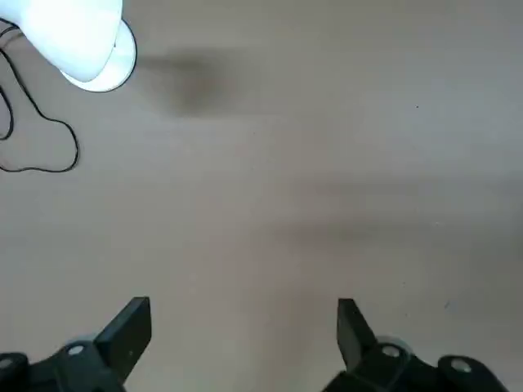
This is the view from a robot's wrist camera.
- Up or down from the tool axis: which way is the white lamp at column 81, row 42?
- up
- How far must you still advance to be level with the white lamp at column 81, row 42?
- around 14.8cm
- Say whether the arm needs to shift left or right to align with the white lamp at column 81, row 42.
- left
